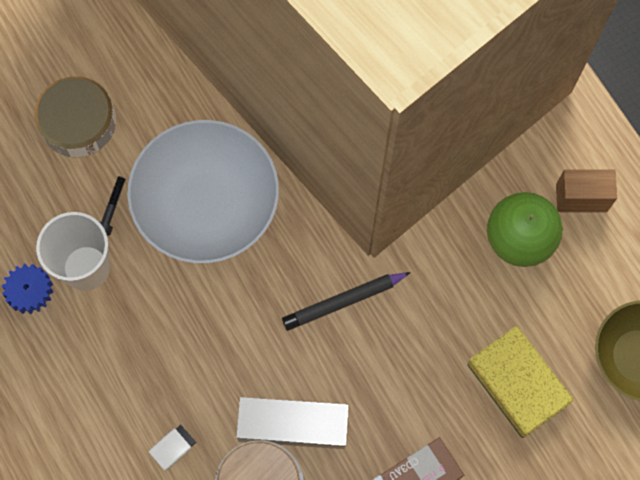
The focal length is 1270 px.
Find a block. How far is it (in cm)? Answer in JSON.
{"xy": [586, 190], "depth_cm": 134.3}
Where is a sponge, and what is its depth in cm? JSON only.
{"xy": [519, 381], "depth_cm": 130.4}
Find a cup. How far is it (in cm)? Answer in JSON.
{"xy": [75, 250], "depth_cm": 136.6}
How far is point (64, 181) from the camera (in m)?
1.393
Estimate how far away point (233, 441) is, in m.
1.313
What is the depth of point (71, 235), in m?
1.334
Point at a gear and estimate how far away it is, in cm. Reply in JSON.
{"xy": [21, 291], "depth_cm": 133.9}
